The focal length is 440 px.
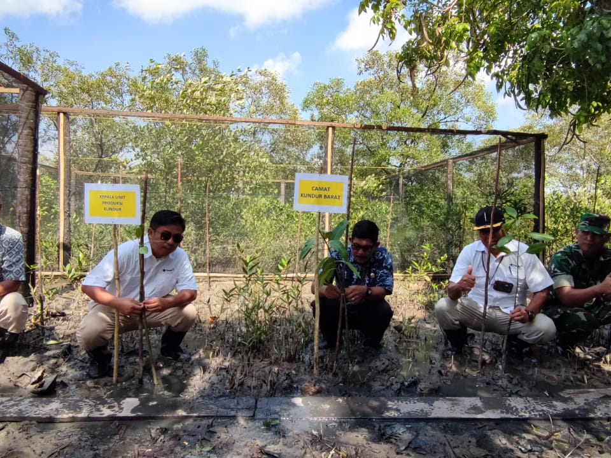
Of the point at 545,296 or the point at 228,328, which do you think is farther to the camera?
the point at 228,328

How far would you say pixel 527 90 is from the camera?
15.5 feet

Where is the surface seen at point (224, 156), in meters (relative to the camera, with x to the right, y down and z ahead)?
(-1.03, -0.93, 5.68)

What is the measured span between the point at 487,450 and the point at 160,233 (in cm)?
234

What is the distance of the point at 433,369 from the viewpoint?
3.26 m

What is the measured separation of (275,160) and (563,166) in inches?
948

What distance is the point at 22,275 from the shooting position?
3194 mm

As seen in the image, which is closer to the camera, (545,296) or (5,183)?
(545,296)

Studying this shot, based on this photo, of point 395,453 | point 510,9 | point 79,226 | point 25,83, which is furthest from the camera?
point 79,226

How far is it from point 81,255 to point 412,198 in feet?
14.1

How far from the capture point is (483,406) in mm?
2508

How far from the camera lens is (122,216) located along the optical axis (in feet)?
8.81

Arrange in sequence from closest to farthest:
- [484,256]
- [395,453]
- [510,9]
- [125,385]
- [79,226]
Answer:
[395,453] < [125,385] < [484,256] < [510,9] < [79,226]

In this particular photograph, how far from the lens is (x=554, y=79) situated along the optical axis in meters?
4.25

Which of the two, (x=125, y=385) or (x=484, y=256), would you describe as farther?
(x=484, y=256)

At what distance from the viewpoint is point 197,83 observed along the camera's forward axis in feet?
24.0

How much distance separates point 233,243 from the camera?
579cm

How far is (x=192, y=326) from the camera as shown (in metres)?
4.17

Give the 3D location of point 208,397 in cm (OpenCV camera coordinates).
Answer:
(-60, 104, 273)

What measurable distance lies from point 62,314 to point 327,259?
2.90 metres

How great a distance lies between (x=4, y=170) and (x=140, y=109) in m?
6.41

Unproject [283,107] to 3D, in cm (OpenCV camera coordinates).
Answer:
(-118, -655, 2383)

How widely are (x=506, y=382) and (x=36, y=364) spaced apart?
3.30 metres
